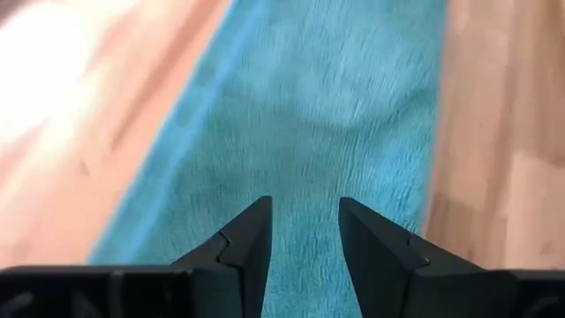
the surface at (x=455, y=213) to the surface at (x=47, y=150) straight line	23.0 cm
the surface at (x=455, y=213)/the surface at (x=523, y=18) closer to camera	the surface at (x=455, y=213)
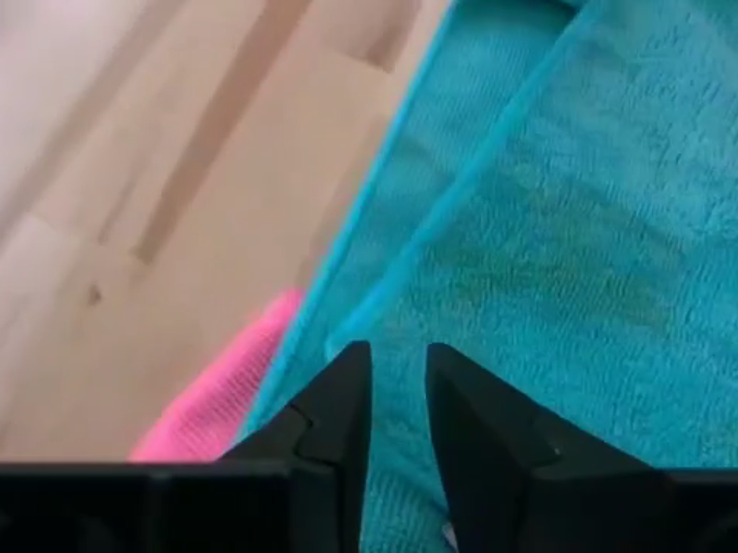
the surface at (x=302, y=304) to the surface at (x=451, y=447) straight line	8.1 cm
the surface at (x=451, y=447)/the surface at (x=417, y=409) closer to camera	the surface at (x=451, y=447)
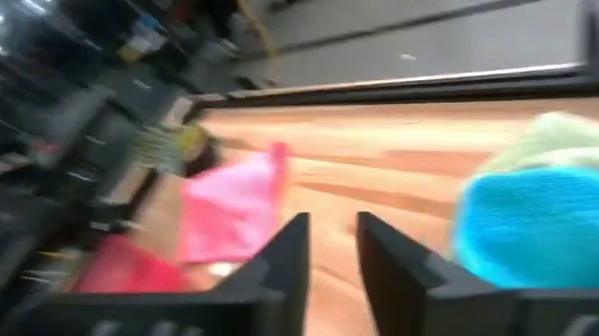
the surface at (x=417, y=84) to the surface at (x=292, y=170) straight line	20.5 cm
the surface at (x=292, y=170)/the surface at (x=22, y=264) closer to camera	the surface at (x=292, y=170)
